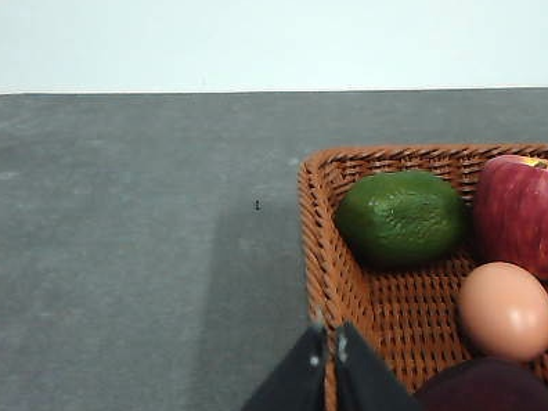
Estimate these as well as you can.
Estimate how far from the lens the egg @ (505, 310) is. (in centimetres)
Around 29.5 centimetres.
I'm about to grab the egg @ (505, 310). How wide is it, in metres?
Around 0.051 metres.
